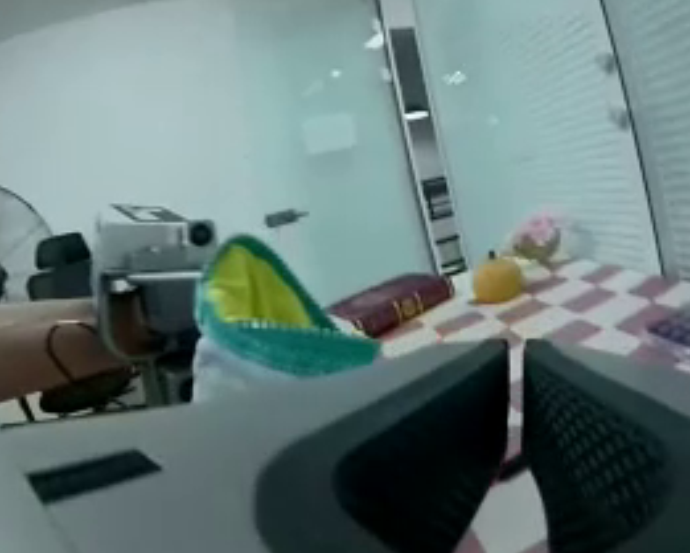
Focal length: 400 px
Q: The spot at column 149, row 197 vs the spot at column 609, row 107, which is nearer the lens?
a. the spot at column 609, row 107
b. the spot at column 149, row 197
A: a.
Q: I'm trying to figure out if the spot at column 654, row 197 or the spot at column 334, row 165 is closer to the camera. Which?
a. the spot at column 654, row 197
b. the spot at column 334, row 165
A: a.
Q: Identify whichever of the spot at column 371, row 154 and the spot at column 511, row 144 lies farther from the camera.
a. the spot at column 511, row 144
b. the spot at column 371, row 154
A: b.
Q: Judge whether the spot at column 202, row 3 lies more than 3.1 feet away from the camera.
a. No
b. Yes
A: b.
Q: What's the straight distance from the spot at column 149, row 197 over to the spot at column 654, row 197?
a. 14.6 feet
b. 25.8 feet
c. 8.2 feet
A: c.
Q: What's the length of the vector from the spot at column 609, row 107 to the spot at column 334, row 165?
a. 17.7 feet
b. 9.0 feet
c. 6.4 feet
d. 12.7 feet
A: c.
